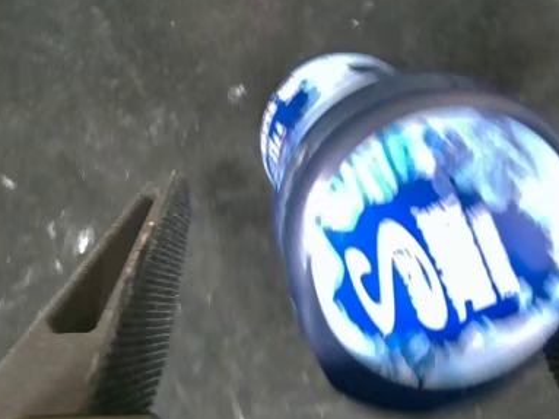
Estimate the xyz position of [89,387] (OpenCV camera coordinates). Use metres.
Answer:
(-0.028, 0.026, 0.071)

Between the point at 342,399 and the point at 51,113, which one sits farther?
the point at 342,399

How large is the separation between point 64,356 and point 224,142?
7.8 centimetres

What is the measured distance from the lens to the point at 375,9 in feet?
0.43

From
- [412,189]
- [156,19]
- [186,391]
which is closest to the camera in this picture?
[412,189]

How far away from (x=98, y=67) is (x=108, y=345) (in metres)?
0.08

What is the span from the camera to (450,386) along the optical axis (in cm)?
6.5

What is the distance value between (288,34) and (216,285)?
0.08m

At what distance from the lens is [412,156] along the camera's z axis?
0.06m

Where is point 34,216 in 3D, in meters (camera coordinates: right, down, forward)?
(-0.073, 0.002, 0.143)

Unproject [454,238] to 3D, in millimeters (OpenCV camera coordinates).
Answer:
(24, 4, 62)

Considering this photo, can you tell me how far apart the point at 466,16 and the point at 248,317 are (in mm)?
116

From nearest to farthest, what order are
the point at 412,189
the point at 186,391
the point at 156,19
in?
the point at 412,189
the point at 156,19
the point at 186,391

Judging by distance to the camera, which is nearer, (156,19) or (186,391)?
(156,19)

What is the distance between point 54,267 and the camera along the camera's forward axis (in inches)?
5.86

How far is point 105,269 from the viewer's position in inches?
3.80

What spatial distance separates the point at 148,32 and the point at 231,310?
0.09 metres

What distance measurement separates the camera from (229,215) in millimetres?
148

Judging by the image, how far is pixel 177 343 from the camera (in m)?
0.16

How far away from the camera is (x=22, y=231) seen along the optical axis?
144mm

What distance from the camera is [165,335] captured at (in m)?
0.11

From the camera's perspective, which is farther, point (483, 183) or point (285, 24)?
point (285, 24)

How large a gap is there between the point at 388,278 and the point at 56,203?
0.372 feet
